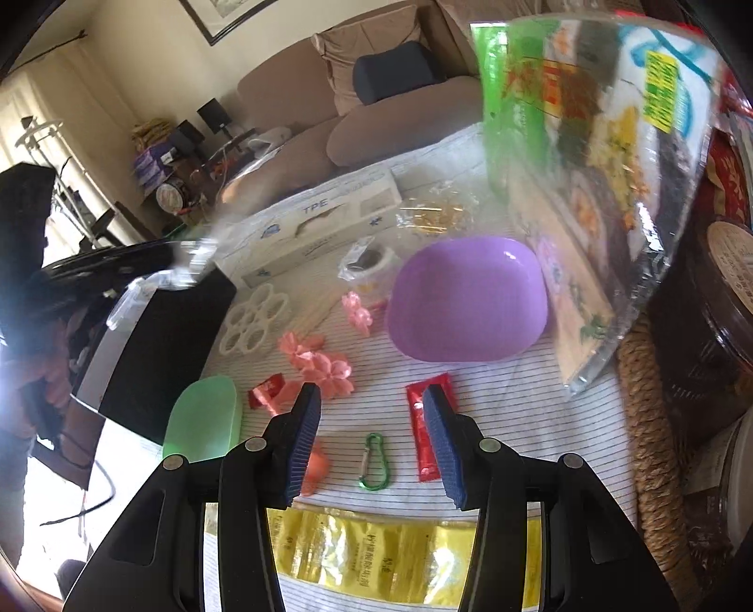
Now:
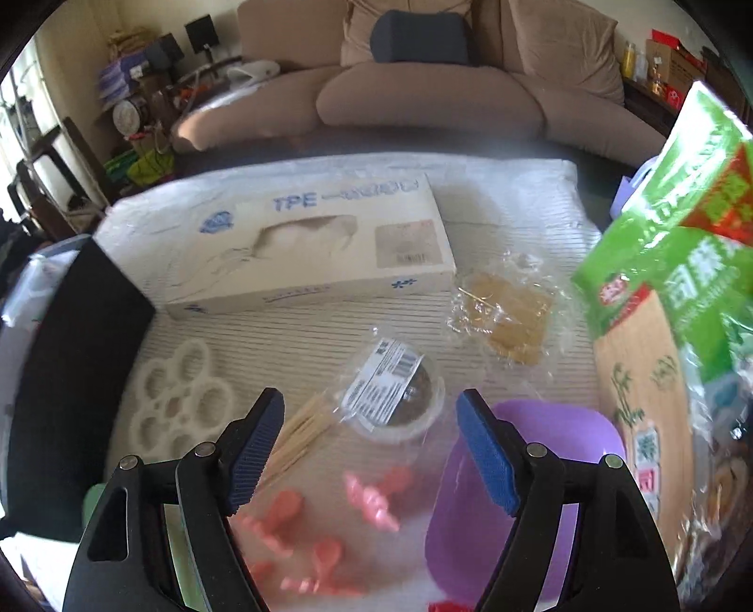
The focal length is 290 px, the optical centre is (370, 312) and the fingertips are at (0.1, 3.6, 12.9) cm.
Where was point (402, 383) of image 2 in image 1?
[365, 246]
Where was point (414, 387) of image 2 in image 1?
[371, 245]
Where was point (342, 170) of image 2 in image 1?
[341, 183]
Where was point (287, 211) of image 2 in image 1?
[311, 212]
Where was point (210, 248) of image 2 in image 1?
[268, 243]
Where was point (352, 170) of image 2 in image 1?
[346, 181]
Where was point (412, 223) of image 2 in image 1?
[379, 193]
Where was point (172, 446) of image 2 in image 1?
[248, 339]
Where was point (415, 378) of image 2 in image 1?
[374, 245]
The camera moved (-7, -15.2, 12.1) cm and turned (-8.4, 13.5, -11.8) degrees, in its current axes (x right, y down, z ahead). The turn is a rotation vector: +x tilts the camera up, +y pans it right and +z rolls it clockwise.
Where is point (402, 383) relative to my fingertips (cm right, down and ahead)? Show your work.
Match in image 1: (365, 246)
Lens distortion: small
Without the rotation = (365, 246) rotated by (8.4, -13.5, 11.8) degrees = (313, 190)
Disparity in y = 190 - 383 = -193 px
Pixels from centre = 190 - 312 = -122 px
Depth = (focal length * move down - pixels from centre * move ahead) / disparity = (290 * (-15.2) - (-122) * 12.1) / (-193) = (-4408 - (-1476.2)) / (-193) = -2931.8 / (-193) = 15.2 cm
Right of the camera = (x - centre x) * depth / focal length = (402 - 370) * 15.2 / 290 = 1.7 cm
Down from the camera = (y - centre y) * depth / focal length = (383 - 312) * 15.2 / 290 = 3.7 cm
Offset = (right, down, depth) - fingertips = (1.7, 3.7, 15.2) - (0.1, 3.6, 12.9) = (1.6, 0.1, 2.3) cm
If I closed now, would that point be between the fingertips? no
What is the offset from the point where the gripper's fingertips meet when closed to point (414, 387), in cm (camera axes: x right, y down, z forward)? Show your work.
Match in image 1: (371, 245)
Lens distortion: small
Without the rotation = (371, 245) rotated by (8.4, -13.5, 11.8) degrees = (320, 191)
Disparity in y = 191 - 387 = -196 px
Pixels from centre = 191 - 312 = -121 px
Depth = (focal length * move down - pixels from centre * move ahead) / disparity = (290 * (-15.2) - (-121) * 12.1) / (-196) = (-4408 - (-1464.1)) / (-196) = -2943.9 / (-196) = 15.0 cm
Right of the camera = (x - centre x) * depth / focal length = (414 - 370) * 15.0 / 290 = 2.3 cm
Down from the camera = (y - centre y) * depth / focal length = (387 - 312) * 15.0 / 290 = 3.9 cm
Offset = (right, down, depth) - fingertips = (2.3, 3.9, 15.0) - (0.1, 3.6, 12.9) = (2.2, 0.3, 2.1) cm
If I closed now, would that point be between the fingertips? no
